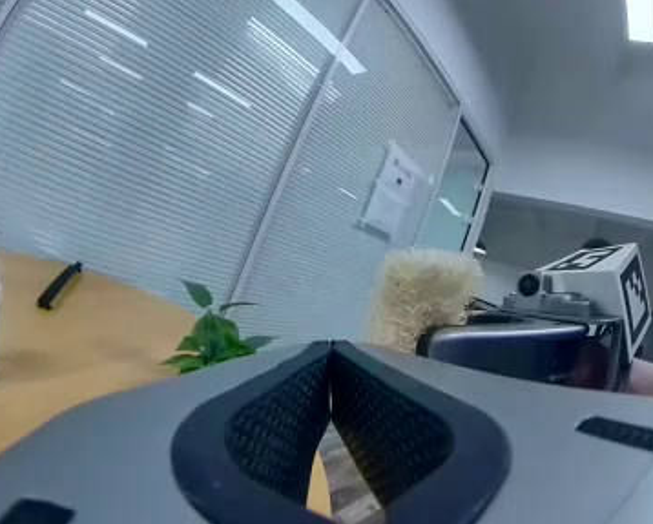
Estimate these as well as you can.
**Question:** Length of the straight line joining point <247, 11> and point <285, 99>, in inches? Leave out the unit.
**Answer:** 14.7

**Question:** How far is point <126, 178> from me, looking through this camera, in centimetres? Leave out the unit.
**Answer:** 73.7

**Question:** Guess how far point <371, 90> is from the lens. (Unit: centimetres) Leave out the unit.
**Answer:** 113.2

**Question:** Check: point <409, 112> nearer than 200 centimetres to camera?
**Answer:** Yes

